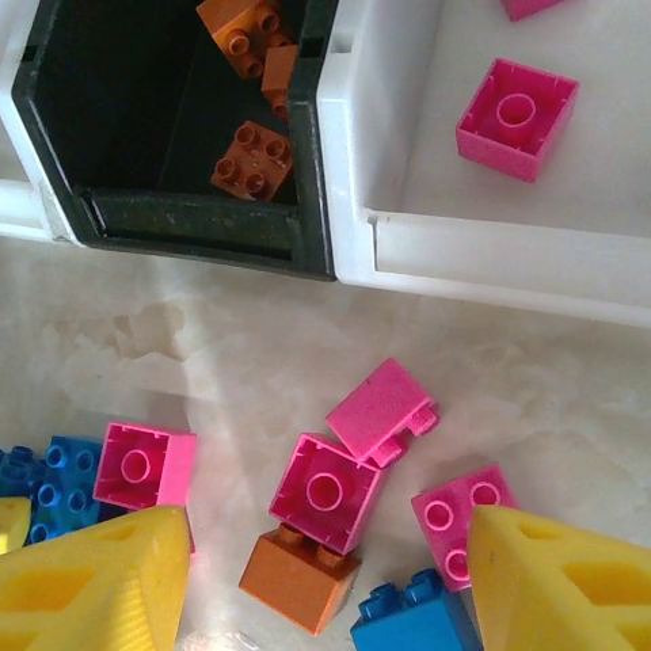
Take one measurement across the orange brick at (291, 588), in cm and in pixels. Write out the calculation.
True size: about 2.5 cm
Edge pixels: (279, 613), (314, 543)
Apparent size = sqrt((314 - 279)^2 + (613 - 543)^2) = 78 px
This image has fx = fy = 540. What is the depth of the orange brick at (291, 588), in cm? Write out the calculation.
Distance = focal length * true size / apparent size = 540 * 2.5 / 78 = 17.3 cm
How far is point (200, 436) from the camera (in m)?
0.231
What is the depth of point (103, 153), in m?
0.224
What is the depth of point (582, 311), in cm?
16.5
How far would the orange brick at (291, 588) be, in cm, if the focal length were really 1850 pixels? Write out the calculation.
Distance = focal length * true size / apparent size = 1850 * 2.5 / 78 = 59.3 cm
